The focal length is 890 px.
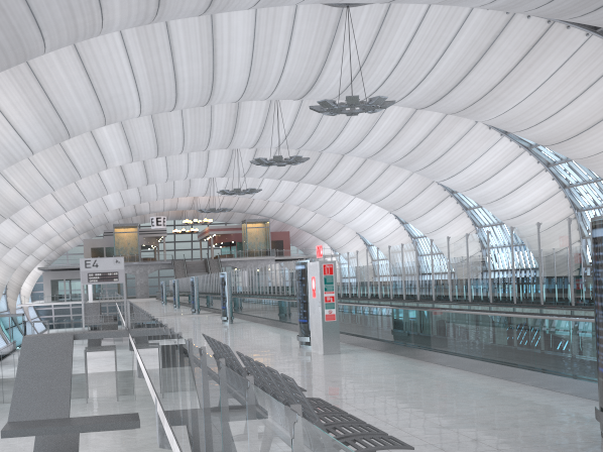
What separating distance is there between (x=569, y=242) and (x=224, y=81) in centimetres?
3525

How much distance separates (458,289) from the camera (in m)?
17.8

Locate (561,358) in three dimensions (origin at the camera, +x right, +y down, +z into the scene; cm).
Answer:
(310, 159, 1075)

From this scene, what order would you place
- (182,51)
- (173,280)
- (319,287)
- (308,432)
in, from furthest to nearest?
(173,280)
(182,51)
(319,287)
(308,432)

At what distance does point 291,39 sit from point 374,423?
37372 millimetres

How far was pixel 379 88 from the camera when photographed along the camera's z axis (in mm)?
50217

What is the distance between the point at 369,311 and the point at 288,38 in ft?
92.6

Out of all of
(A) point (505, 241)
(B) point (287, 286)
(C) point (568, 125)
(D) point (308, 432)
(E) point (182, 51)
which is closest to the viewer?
(D) point (308, 432)

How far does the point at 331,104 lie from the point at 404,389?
30.2 metres

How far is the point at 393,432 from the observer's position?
27.4ft

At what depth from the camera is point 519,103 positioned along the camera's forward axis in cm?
5070

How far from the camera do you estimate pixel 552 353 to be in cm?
1096

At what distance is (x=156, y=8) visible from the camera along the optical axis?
30.9 m

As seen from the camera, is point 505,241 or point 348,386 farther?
point 505,241

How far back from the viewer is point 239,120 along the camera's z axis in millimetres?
63667

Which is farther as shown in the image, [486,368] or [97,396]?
[97,396]

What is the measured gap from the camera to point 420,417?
9172 millimetres

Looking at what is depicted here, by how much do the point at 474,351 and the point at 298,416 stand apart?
1095 centimetres

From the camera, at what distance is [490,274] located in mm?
16294

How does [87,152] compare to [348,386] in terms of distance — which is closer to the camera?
[348,386]

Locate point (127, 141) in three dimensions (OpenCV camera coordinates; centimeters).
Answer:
(-1222, -589, 6274)

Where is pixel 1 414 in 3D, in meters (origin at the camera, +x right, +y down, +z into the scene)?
(-16.14, 10.11, 47.07)

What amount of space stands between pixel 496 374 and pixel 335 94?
4031 cm
